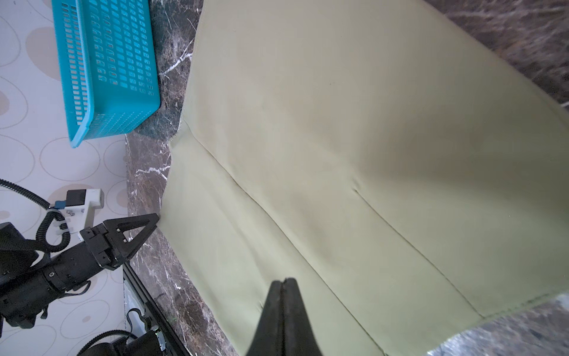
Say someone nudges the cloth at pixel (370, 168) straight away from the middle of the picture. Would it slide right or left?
Right
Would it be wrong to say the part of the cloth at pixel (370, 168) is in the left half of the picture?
Yes
